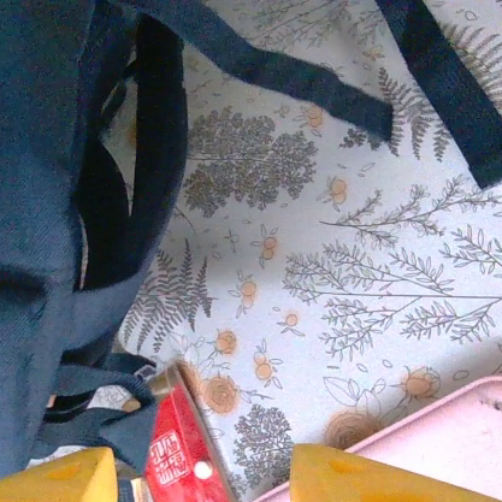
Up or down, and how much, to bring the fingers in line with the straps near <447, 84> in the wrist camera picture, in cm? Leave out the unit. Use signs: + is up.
+6.5

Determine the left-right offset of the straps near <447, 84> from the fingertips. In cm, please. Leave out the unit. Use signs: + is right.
+14.8

